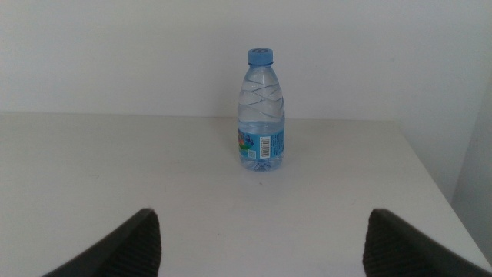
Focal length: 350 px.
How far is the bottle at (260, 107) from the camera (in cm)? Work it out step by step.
Physical size ≈ 16.7 cm
Endpoints: (260, 48), (260, 171)
Apparent size = 171 − 48 = 123 px
Depth = focal length × physical size / apparent size = 350 × 16.7 / 123 = 47.5 cm
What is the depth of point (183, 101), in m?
0.666
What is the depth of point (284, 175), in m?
0.490
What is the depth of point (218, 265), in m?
0.348
